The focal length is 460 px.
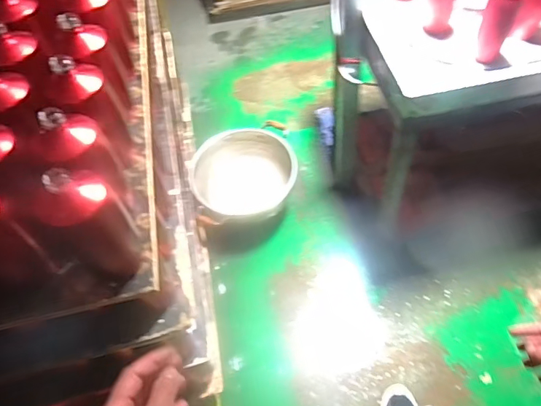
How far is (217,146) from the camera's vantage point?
61.55 inches

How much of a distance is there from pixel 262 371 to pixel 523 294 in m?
0.829

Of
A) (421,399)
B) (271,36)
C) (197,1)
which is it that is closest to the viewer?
(421,399)

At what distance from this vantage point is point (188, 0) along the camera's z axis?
2349 mm

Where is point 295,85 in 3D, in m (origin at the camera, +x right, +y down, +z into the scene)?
(0.108, -0.500, 1.928)

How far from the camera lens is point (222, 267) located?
1.525 metres

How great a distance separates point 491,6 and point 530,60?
18.9 centimetres

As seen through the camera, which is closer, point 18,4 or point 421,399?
point 18,4

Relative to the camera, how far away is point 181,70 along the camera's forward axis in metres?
1.893

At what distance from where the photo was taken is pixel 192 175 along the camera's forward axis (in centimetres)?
155.0

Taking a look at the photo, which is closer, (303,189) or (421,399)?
(421,399)

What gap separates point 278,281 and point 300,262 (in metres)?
0.096

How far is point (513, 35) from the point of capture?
3.223 ft

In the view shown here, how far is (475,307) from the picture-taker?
1.360 meters

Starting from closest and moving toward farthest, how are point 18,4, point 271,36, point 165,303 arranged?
point 18,4
point 165,303
point 271,36

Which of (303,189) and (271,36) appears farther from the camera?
(271,36)

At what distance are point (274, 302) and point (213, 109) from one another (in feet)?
2.851

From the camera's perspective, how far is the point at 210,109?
1.912m

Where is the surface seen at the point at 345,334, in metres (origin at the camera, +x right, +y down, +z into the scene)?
(0.226, 0.389, 1.379)

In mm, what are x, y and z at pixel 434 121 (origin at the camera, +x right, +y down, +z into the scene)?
(559, -279, 1519)

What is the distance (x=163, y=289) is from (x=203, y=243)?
581mm

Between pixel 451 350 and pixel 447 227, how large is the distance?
1.263 ft

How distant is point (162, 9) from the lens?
2206 mm
